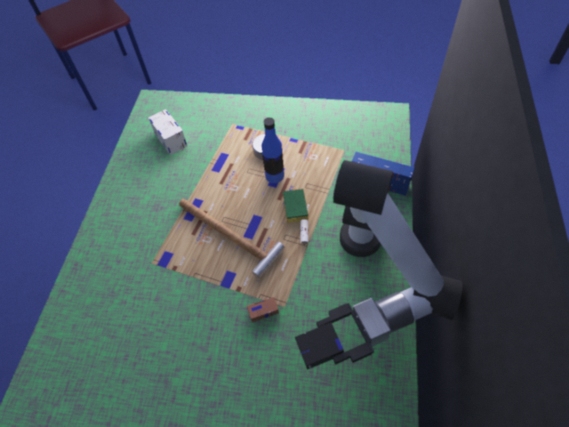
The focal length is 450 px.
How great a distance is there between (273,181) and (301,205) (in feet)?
0.440

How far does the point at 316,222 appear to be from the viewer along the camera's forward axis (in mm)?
1290

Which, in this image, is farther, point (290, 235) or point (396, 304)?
point (290, 235)

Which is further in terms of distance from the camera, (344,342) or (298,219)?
(298,219)

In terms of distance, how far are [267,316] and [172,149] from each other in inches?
25.34

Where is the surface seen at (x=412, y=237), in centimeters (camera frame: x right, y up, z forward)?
(25.8, -4.7, 90.8)

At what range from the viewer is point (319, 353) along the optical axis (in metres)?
0.949

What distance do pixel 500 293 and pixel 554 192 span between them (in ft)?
0.690

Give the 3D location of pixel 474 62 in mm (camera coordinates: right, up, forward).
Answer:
(445, 353, 1061)

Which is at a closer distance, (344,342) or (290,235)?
(344,342)

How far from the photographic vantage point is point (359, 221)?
3.592ft

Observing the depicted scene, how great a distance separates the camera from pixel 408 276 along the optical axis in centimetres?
94.5

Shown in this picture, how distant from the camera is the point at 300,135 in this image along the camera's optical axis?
1.483 meters

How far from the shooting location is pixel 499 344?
76.8 centimetres

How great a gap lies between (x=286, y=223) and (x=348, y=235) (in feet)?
0.598

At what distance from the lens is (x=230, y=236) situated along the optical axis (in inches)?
49.28

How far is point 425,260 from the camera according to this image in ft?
3.054

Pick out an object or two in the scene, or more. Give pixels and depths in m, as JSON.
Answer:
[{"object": "hammer", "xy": [237, 239], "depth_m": 1.243}, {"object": "sponge", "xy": [295, 205], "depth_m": 1.291}, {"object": "box", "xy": [168, 132], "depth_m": 1.418}]
